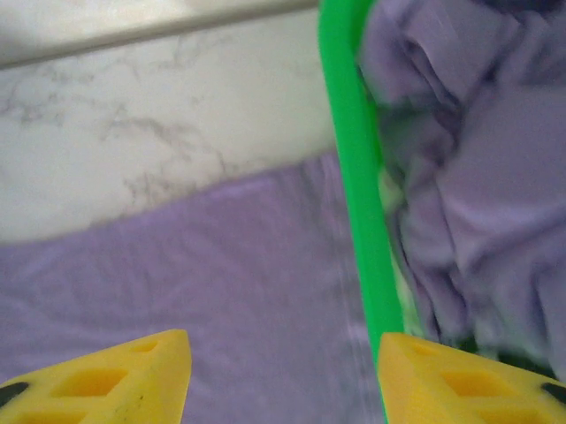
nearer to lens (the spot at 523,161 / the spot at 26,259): spot at 523,161
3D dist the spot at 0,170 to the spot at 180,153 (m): 0.19
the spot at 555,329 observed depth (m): 0.17
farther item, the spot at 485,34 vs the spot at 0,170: spot at 0,170
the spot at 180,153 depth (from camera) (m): 0.31
